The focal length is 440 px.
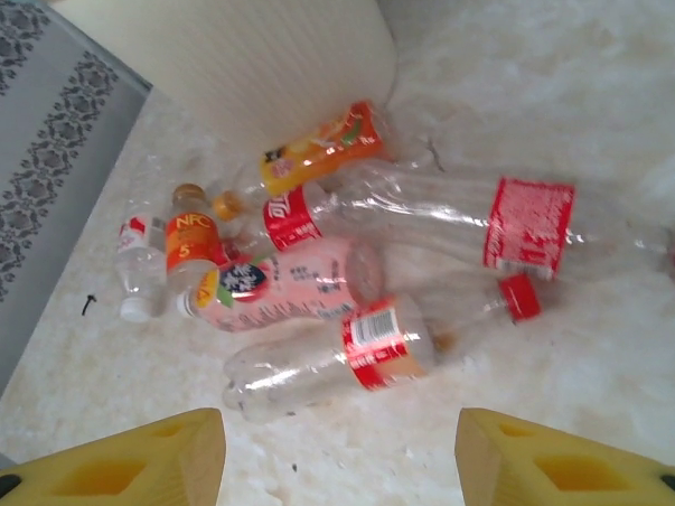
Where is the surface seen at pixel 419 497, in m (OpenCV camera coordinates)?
(0.055, 0.165, 0.292)

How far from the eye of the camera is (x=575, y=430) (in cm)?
26.4

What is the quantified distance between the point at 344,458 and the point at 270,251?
0.189 metres

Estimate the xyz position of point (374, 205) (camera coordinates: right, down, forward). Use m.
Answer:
(0.028, -0.036, 0.339)

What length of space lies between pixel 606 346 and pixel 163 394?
0.410 metres

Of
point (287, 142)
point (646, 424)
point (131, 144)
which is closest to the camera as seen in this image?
point (646, 424)

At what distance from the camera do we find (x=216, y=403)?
0.419 m

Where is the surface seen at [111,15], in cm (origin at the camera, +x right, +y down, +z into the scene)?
(-16.4, -17.2, 32.0)

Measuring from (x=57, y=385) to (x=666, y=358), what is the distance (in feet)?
2.155

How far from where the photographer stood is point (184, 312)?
1.440 feet

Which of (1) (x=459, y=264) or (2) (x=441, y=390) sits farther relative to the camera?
(1) (x=459, y=264)

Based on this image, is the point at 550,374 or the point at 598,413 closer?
the point at 598,413

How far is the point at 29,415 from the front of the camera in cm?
57.5

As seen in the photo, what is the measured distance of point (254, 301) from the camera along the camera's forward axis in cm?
37.1

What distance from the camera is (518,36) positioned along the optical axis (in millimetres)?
423

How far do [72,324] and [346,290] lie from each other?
1.595 feet

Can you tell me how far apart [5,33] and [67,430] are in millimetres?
626

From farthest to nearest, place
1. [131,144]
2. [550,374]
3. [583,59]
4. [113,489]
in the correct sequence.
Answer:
[131,144], [583,59], [550,374], [113,489]

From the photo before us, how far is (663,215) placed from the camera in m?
0.291

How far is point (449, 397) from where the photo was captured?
310 mm

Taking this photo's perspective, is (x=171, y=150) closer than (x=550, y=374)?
No

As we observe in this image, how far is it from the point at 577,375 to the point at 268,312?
23.5 centimetres

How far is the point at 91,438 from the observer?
1.616ft
